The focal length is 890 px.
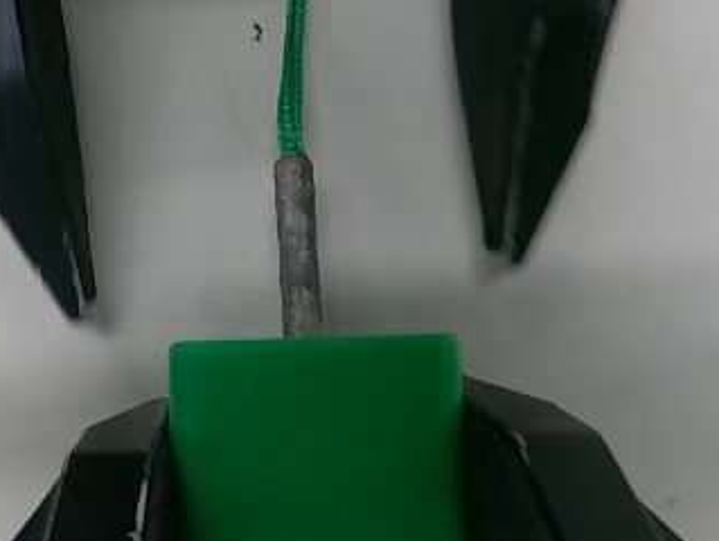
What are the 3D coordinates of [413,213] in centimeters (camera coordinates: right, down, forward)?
(0.6, -0.7, 11.0)

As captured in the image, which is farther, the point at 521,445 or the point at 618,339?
the point at 618,339

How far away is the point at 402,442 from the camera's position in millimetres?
82

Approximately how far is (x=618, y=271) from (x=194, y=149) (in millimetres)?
53

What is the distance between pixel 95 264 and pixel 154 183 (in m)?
0.01

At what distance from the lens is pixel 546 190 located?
0.328 feet

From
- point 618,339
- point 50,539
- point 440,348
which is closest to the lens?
point 50,539

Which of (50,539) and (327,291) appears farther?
(327,291)

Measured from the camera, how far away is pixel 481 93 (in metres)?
0.10

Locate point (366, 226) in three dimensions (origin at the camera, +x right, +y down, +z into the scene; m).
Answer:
(0.001, -0.005, 0.109)

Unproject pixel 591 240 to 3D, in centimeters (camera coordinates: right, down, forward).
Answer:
(2.8, -0.3, 11.2)

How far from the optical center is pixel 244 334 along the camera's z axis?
0.10 meters

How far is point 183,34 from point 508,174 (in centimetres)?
4.4

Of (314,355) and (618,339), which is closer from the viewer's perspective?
(314,355)

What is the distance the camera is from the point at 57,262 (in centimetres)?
9.4

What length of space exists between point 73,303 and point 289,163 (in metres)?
0.03

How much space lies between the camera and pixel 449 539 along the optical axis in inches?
3.21

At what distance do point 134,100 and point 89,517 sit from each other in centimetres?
5.9

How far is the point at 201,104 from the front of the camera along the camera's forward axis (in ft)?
0.36

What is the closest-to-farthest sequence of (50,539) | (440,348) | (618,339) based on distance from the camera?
1. (50,539)
2. (440,348)
3. (618,339)

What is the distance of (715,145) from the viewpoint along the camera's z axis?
0.12 meters

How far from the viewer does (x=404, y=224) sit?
0.358 ft

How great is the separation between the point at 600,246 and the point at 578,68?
2.5 centimetres
